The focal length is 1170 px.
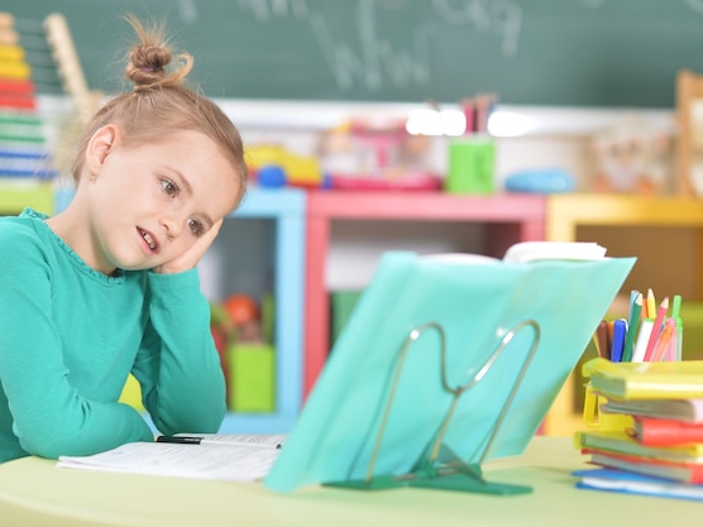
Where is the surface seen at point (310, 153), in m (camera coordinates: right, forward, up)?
(-0.12, 3.26, 0.31)

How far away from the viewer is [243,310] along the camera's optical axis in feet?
9.88

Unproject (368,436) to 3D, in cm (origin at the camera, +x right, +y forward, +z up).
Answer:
(1, 89, -13)

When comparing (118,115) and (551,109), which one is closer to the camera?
(118,115)

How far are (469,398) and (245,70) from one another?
7.69 feet

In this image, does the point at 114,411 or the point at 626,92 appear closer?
the point at 114,411

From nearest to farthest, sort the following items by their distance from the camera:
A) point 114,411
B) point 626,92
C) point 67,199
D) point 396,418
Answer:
point 396,418 < point 114,411 < point 67,199 < point 626,92

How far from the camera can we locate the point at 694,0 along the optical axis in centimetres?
330

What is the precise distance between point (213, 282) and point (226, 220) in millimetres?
188

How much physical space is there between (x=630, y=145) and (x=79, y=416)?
7.79 feet

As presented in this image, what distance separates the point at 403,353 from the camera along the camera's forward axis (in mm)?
847

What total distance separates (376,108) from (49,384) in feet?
7.36

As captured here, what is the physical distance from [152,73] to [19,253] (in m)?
0.31

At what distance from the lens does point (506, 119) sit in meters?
3.28

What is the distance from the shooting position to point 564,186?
2981 mm

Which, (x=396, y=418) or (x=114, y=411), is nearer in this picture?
(x=396, y=418)

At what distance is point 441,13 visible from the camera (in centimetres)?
325

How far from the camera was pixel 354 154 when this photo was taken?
125 inches

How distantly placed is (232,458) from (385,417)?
187 millimetres

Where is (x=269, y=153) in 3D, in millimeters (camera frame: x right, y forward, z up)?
(-206, 2937, 277)

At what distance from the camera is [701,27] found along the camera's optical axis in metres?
3.30

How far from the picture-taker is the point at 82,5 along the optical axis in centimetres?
312

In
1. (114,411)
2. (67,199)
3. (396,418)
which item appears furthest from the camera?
(67,199)
